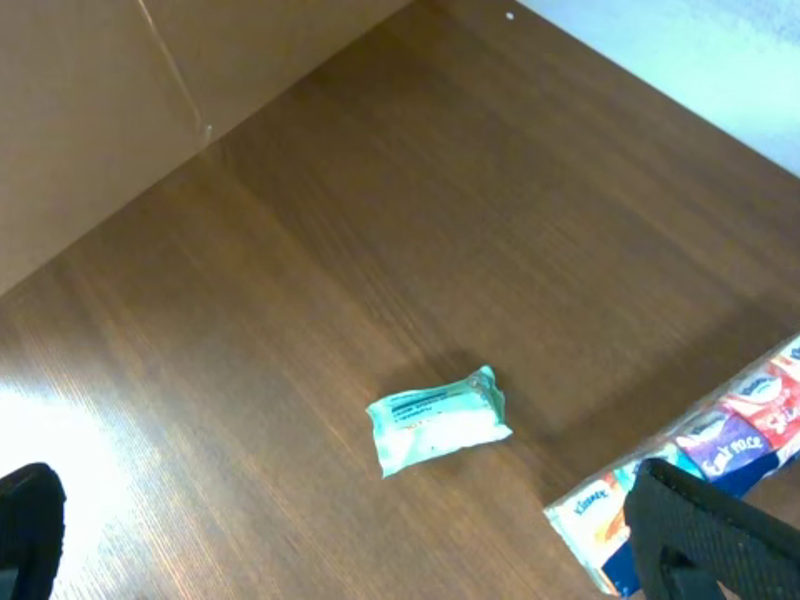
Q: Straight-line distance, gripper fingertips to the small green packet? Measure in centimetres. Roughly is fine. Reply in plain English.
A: The distance separating the small green packet from the fingertips is 37 cm.
